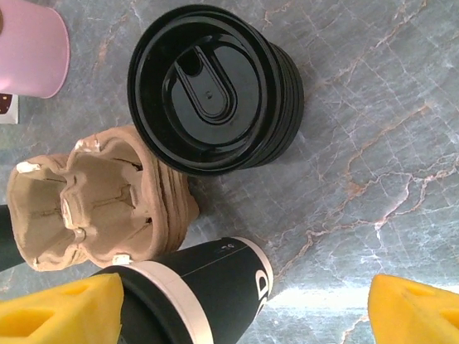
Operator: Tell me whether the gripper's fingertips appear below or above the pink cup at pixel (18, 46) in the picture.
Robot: below
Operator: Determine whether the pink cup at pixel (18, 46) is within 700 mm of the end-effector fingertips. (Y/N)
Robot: Y
